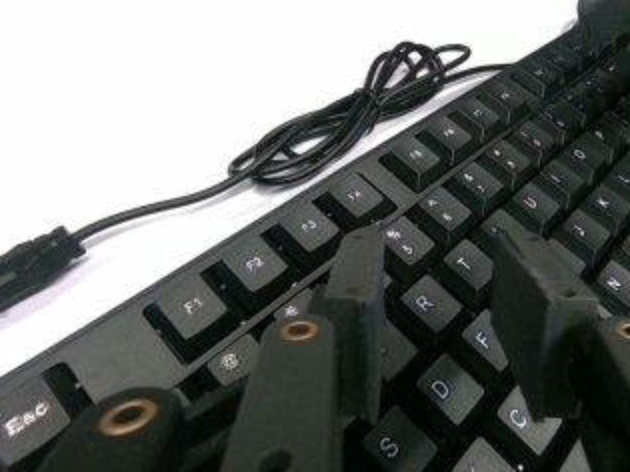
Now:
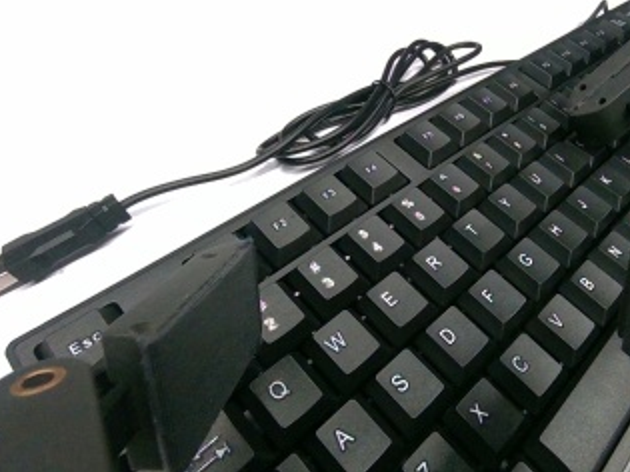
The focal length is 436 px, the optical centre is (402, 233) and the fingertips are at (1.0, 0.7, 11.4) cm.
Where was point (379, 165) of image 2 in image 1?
[363, 190]
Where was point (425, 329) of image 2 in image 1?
[415, 382]
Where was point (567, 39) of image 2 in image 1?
[558, 43]
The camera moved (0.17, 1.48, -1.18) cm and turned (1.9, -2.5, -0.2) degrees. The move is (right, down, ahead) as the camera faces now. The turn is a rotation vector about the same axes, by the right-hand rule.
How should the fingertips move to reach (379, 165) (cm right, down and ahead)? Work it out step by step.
Same point in image 1: (363, 190)
Lens distortion: small
Without the rotation = (363, 190) rotated by (-1.9, 2.5, 0.2) degrees = (382, 205)
Parallax in y = 205 - 165 = 40 px
Pixels from centre = 205 - 233 = -28 px
Depth = (focal length × move down - pixels from centre × move ahead) / parallax = (436 × 1.48 - (-28) × (-1.18)) / 40 = (645.28 - 33.04) / 40 = 612.24 / 40 = 15.3 cm
Right of the camera = (x - centre x) × depth / focal length = (379 - 402) × 15.3 / 436 = -0.8 cm
Down from the camera = (y - centre y) × depth / focal length = (165 - 233) × 15.3 / 436 = -2.4 cm
Offset = (right, down, depth) - fingertips = (-0.8, -2.4, 15.3) - (1.0, 0.7, 11.4) = (-1.8, -3.1, 3.9) cm
If I closed now, would that point be between the fingertips? no
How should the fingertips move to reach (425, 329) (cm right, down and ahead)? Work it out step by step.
Same point in image 1: (415, 382)
Lens distortion: small
Without the rotation = (415, 382) rotated by (-1.9, 2.5, 0.2) degrees = (434, 399)
Parallax in y = 399 - 329 = 70 px
Pixels from centre = 399 - 233 = 166 px
Depth = (focal length × move down - pixels from centre × move ahead) / parallax = (436 × 1.48 - 166 × (-1.18)) / 70 = (645.28 - (-195.88)) / 70 = 841.16 / 70 = 12.0 cm
Right of the camera = (x - centre x) × depth / focal length = (425 - 402) × 12.0 / 436 = 0.6 cm
Down from the camera = (y - centre y) × depth / focal length = (329 - 233) × 12.0 / 436 = 2.6 cm
Offset = (right, down, depth) - fingertips = (0.6, 2.6, 12.0) - (1.0, 0.7, 11.4) = (-0.4, 1.9, 0.6) cm
If I closed now, would that point be between the fingertips? no
